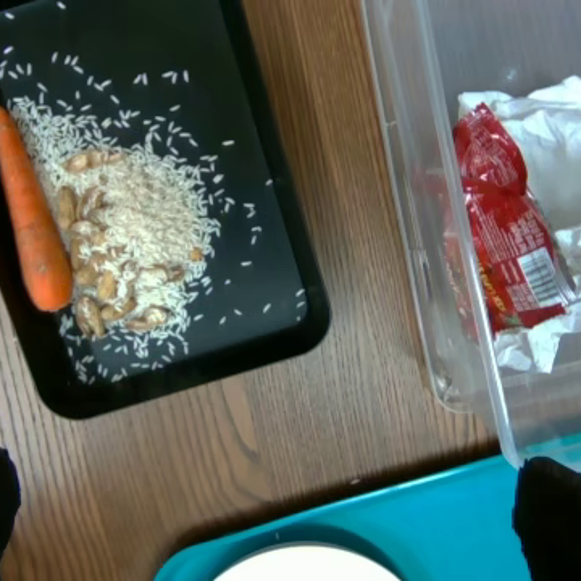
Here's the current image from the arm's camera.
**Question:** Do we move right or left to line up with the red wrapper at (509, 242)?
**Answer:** For the red wrapper at (509, 242), it's right.

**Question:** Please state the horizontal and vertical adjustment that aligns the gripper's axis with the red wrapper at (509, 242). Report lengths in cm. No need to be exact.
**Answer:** It's 14cm right and 4cm down.

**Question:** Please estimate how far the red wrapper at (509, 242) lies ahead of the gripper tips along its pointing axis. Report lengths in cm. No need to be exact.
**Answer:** 23cm forward.

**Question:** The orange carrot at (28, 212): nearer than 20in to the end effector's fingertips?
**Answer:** yes

